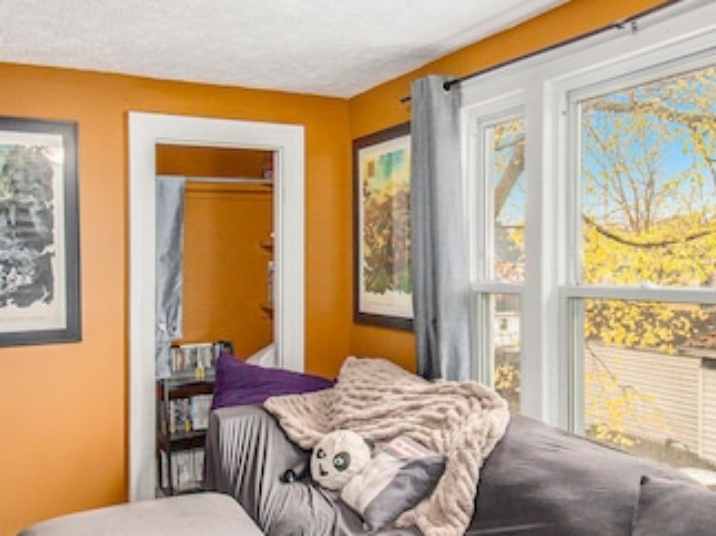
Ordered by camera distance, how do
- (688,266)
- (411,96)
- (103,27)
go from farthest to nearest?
(411,96) > (103,27) > (688,266)

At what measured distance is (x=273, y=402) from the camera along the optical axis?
318 cm

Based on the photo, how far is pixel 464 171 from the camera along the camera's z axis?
326 cm

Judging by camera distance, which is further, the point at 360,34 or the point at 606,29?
the point at 360,34

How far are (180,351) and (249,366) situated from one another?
1133 millimetres

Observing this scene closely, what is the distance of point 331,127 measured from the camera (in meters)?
4.14

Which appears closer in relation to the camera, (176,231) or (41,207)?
(41,207)

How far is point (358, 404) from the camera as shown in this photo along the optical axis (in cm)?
310

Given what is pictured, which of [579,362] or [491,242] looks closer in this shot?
[579,362]

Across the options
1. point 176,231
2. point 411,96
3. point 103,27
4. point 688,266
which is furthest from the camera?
point 176,231

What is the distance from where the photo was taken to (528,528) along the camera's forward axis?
220 cm

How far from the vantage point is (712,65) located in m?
2.23

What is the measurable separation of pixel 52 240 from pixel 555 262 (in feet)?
7.65

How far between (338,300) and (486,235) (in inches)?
47.8

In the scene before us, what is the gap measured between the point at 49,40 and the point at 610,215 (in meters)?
2.43

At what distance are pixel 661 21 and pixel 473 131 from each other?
110 cm

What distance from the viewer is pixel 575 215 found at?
2.74 m

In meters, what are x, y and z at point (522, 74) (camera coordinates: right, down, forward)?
(0.66, -0.79, 2.85)

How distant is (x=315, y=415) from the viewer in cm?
318

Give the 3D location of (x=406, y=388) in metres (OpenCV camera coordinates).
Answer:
(0.20, 0.51, 3.02)

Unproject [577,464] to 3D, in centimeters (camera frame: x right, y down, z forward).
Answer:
(68, 61, 222)

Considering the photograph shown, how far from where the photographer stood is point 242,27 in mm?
2877

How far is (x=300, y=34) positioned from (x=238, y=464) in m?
1.85
